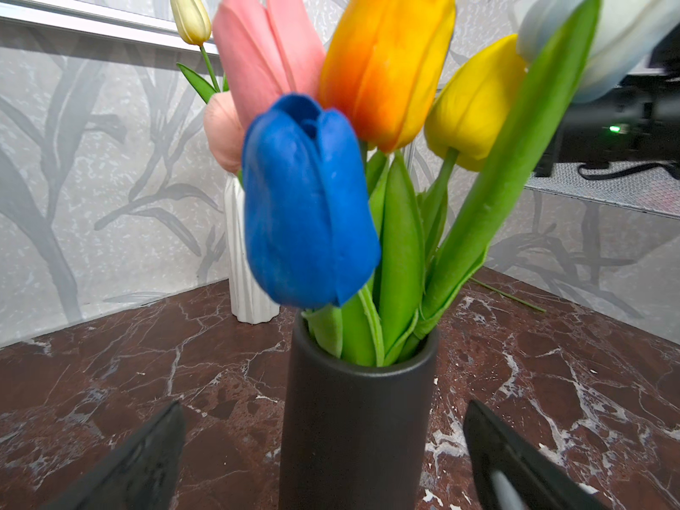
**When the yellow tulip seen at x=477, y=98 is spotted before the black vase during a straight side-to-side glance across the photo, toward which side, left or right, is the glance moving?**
left

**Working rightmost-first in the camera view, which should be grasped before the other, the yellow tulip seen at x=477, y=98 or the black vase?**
the yellow tulip

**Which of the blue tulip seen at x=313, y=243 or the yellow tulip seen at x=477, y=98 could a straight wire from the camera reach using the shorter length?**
the blue tulip

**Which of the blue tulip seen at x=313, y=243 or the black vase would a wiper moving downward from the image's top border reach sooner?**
the blue tulip

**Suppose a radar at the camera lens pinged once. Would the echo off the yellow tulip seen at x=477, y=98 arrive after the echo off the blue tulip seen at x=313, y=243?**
yes

